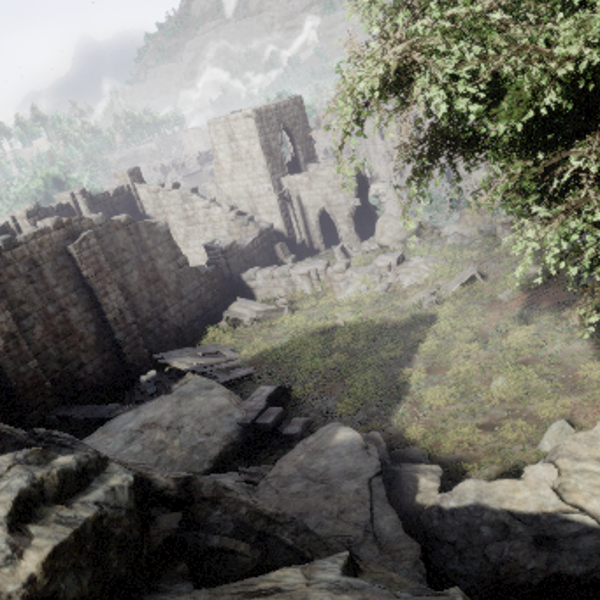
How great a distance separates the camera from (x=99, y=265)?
25719mm

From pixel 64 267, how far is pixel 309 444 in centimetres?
1518

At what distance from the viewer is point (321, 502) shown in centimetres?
1062

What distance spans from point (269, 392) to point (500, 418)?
796cm

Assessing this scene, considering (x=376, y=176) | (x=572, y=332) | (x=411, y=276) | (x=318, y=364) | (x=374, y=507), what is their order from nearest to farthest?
(x=374, y=507)
(x=572, y=332)
(x=318, y=364)
(x=411, y=276)
(x=376, y=176)

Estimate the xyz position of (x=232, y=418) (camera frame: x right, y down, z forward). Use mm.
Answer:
(-2074, 3774, 17589)

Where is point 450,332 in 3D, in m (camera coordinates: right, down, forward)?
(5.63, 1.25, 20.56)

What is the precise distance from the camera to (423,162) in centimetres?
1123

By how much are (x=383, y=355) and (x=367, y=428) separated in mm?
4600

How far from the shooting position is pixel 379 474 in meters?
11.3

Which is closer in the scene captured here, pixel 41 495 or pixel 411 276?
pixel 41 495

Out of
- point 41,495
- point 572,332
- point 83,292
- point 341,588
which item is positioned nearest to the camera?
point 341,588

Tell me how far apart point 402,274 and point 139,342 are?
42.5 feet

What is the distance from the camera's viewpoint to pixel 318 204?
41.2 metres

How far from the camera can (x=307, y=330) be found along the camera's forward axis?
85.6ft

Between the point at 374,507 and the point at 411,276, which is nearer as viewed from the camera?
the point at 374,507

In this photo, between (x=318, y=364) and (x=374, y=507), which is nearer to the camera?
(x=374, y=507)

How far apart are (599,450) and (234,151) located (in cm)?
3692

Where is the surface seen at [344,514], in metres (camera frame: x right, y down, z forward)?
(0.84, 4.06, 10.05)

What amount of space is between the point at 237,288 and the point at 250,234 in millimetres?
4435

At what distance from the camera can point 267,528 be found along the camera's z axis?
7.80m

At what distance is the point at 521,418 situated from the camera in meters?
14.0

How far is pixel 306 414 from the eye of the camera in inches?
721
